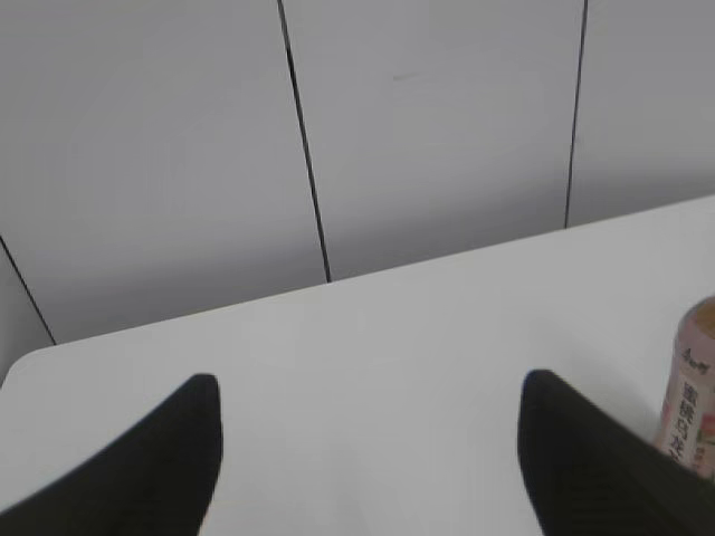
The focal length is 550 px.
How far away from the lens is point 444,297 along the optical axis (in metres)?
0.681

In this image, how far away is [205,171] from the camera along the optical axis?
0.683m

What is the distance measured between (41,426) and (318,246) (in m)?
0.384

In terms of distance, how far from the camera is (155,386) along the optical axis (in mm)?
600

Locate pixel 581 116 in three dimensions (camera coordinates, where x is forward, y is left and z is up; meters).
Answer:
(0.770, -0.312, 0.185)

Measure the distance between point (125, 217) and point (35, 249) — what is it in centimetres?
11.7

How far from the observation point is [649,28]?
2.334 feet

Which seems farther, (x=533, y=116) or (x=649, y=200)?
(x=649, y=200)

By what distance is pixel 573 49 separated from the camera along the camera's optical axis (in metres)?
0.703

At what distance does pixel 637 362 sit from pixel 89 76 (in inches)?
25.51

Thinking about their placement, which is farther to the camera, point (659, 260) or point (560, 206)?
point (560, 206)

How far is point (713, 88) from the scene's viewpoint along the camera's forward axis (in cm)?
77.2

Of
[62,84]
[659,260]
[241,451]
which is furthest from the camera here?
[659,260]

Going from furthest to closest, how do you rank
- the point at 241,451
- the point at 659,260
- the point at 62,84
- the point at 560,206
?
the point at 560,206, the point at 659,260, the point at 62,84, the point at 241,451

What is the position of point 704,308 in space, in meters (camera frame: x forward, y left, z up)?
(0.355, -0.222, -0.038)

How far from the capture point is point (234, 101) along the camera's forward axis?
64.7 cm

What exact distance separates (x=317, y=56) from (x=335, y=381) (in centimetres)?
37.1

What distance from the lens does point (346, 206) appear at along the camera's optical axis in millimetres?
750

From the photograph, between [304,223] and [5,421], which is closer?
[5,421]

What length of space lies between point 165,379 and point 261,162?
0.921 feet

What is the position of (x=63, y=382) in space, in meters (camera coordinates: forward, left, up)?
(0.625, 0.331, -0.150)

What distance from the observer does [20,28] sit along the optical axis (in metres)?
0.568

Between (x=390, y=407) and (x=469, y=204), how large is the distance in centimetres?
36.5
